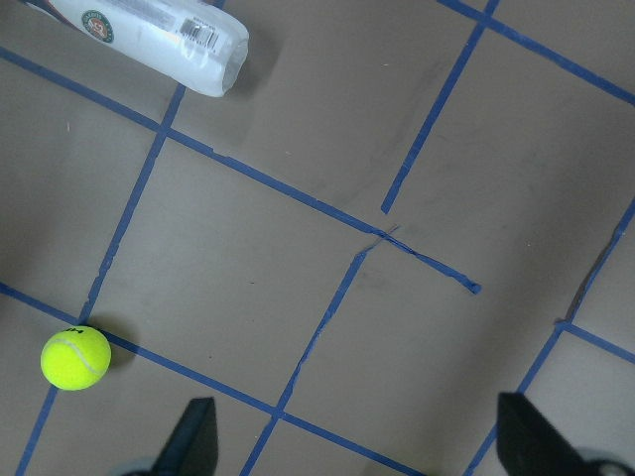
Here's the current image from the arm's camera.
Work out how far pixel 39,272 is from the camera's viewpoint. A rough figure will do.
Approx. 50 cm.
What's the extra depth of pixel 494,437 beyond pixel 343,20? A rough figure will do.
Approx. 8 cm.
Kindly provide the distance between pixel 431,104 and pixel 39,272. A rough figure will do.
Approx. 46 cm.
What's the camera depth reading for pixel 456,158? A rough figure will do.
Approx. 48 cm.
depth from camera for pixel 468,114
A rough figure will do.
Approx. 47 cm.
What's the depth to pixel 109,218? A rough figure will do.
Approx. 49 cm.
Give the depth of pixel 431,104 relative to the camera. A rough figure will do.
Approx. 47 cm.
